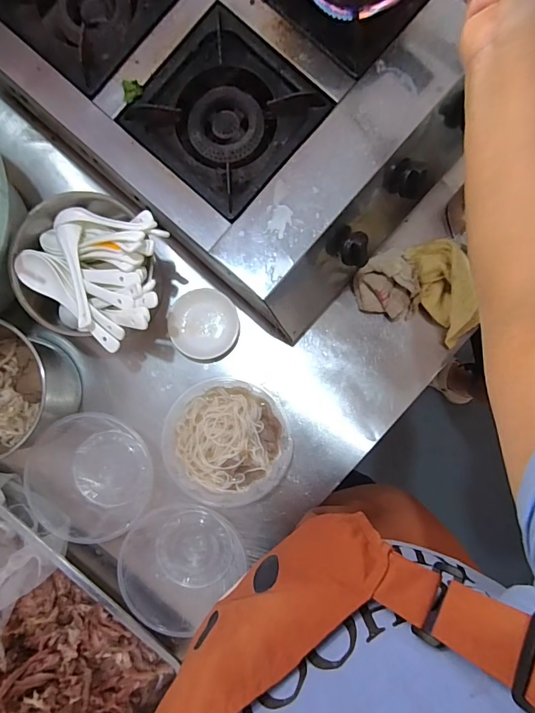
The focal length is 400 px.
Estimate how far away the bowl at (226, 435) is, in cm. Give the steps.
Endpoints: (161, 444), (293, 444)
Physical size: about 17.6 cm
Size in pixels = 293 - 161 = 132 px
Depth = focal length * physical size / size in pixels = 400 * 17.6 / 132 = 53.3 cm
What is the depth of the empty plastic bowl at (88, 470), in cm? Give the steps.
Endpoints: (87, 412), (87, 544)
Physical size: about 18.0 cm
Size in pixels = 544 - 412 = 132 px
Depth = focal length * physical size / size in pixels = 400 * 18.0 / 132 = 54.5 cm
